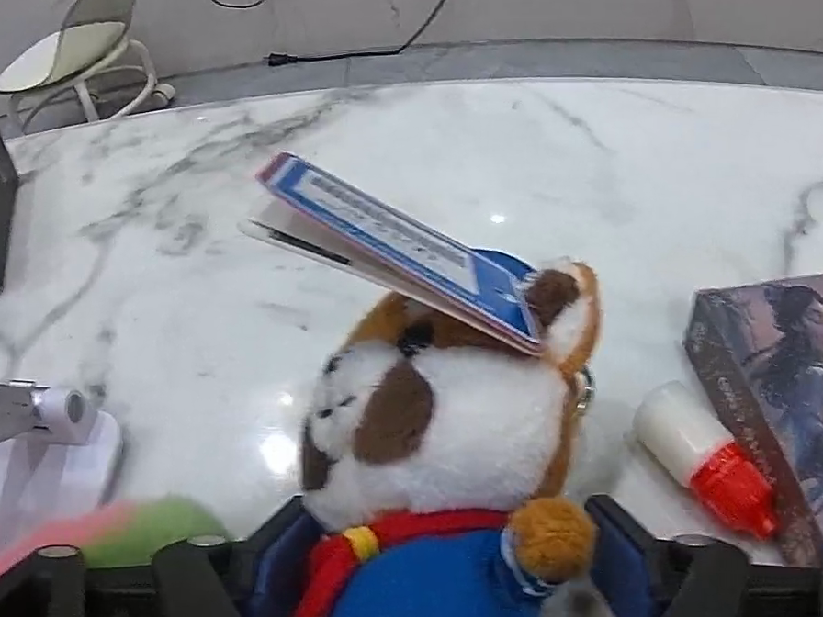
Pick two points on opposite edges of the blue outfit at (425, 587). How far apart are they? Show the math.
Physical size ~ 3.3 cm
Edge pixels: (351, 577), (540, 604)
Size in the image = sqrt((540 - 351)**2 + (604 - 577)**2) = 191 px
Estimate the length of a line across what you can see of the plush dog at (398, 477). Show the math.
Physical size ~ 5.0 cm
Edge pixels: (302, 474), (563, 483)
Size in the image = sqrt((563 - 302)**2 + (483 - 474)**2) = 261 px
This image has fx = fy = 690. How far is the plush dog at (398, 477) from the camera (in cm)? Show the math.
Depth = focal length * physical size / size in the image = 690 * 5.0 / 261 = 13.2 cm
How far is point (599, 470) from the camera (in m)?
0.184
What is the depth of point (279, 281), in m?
0.239
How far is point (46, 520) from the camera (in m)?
0.168
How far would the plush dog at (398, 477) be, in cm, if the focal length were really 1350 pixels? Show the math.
Depth = focal length * physical size / size in the image = 1350 * 5.0 / 261 = 25.9 cm
